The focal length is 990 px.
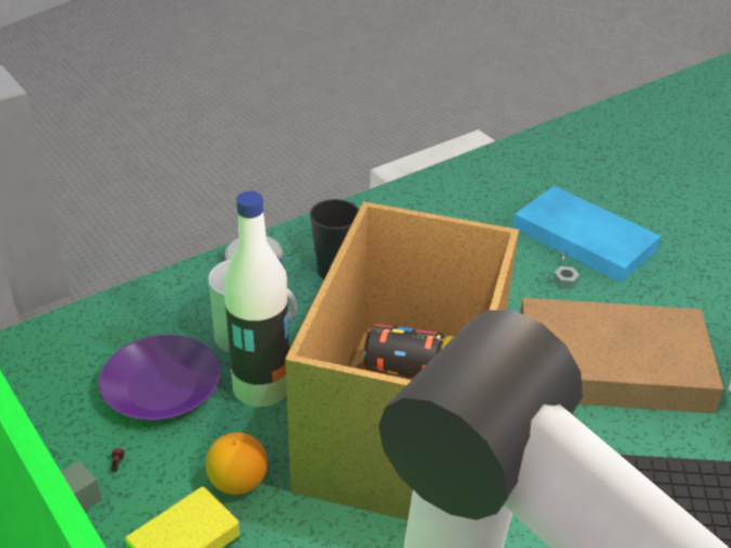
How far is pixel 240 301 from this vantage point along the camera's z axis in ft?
3.85

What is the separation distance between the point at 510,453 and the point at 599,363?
0.82m

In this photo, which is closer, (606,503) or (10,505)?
(606,503)

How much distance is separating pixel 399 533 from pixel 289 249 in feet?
1.80

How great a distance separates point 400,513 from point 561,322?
0.37 m

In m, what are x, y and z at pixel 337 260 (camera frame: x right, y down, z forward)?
(-0.033, -0.016, 1.168)

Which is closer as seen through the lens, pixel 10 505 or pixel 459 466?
pixel 459 466

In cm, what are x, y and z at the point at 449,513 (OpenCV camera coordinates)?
(4.6, 13.1, 54.1)

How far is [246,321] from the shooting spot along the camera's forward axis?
3.904 ft

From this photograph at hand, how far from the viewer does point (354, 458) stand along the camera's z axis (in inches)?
43.54

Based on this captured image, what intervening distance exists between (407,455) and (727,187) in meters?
1.33

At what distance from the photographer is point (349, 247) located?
119.7 cm

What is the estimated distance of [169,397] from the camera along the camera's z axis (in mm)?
1287

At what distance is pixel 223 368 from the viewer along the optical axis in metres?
1.34

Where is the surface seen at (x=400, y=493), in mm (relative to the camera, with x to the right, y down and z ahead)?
(40, 248, 1121)

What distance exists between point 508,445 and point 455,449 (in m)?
0.03

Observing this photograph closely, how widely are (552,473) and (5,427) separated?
0.49 m

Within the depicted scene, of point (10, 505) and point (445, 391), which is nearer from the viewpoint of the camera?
point (445, 391)

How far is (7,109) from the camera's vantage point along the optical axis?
2426 millimetres

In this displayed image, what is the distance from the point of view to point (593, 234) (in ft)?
5.05

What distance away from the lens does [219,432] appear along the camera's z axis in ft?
4.09
